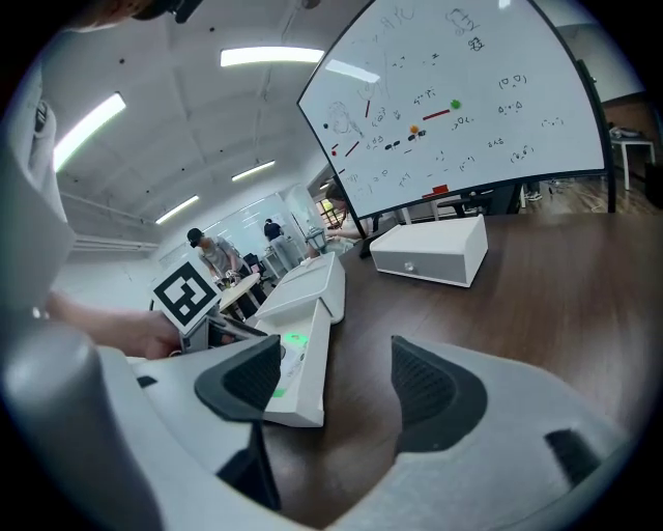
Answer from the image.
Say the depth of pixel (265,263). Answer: The camera is 4.34 m from pixel (265,263).
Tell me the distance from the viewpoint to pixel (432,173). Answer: That's 0.51 m.
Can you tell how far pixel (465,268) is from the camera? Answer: 0.21 m.
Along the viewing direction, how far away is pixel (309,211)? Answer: 5.27 m, roughly.
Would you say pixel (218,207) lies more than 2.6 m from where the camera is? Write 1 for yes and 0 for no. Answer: 1
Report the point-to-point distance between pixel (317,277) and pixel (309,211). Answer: ~5.26 m
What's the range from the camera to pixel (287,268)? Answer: Estimated at 4.07 m.
